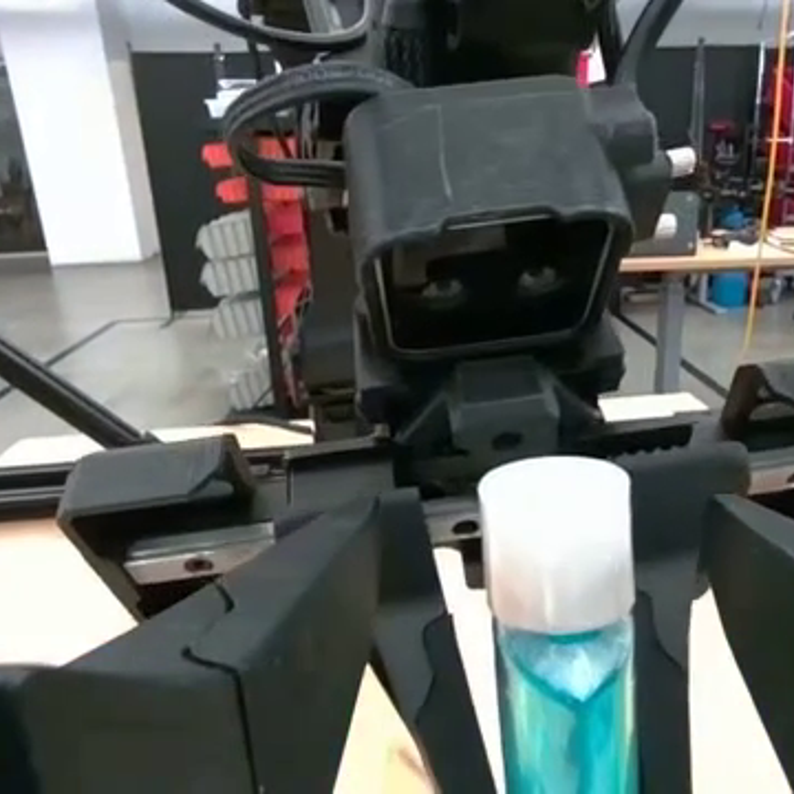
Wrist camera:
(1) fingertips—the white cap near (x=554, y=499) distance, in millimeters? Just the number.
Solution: 9
